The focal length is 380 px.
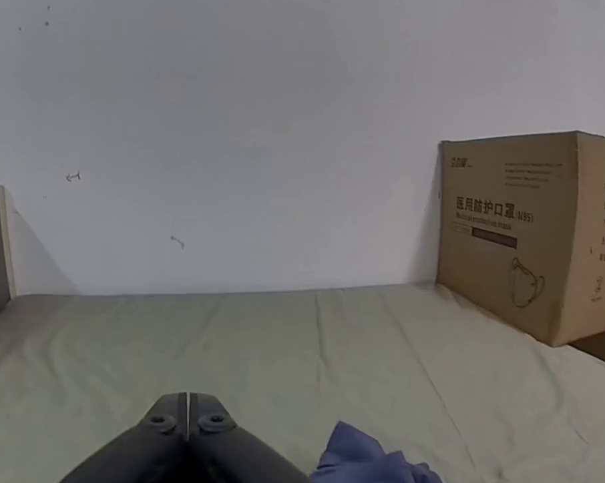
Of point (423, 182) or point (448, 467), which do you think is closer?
point (448, 467)

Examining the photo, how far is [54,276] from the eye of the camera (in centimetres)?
106.6

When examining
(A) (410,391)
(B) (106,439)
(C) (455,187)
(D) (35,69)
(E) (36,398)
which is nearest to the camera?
(B) (106,439)

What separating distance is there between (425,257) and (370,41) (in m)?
0.77

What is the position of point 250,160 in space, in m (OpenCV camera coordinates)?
(-0.158, -0.254, 1.165)

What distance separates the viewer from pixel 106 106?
1.02 metres

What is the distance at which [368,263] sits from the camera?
1.32 metres

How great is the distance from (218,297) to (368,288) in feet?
1.62

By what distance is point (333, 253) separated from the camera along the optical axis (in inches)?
50.62

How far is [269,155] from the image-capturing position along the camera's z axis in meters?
1.18

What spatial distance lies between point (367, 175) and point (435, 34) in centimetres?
60.4

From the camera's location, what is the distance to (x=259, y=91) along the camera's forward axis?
1.13 meters

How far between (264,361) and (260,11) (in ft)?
3.43

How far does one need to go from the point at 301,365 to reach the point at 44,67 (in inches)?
46.27

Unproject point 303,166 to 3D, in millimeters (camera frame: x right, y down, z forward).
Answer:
(8, -239, 1210)

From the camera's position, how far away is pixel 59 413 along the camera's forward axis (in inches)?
18.97

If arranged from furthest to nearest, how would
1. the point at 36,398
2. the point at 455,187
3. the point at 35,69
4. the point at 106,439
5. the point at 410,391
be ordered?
the point at 455,187 → the point at 35,69 → the point at 410,391 → the point at 36,398 → the point at 106,439

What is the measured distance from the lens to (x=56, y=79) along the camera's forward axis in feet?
3.14

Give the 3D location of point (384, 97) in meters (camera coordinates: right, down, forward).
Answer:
(0.299, -0.479, 1.236)

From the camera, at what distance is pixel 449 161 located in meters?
1.29

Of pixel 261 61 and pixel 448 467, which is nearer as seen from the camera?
pixel 448 467

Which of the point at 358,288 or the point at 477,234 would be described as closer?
the point at 477,234

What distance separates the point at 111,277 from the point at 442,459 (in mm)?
1067
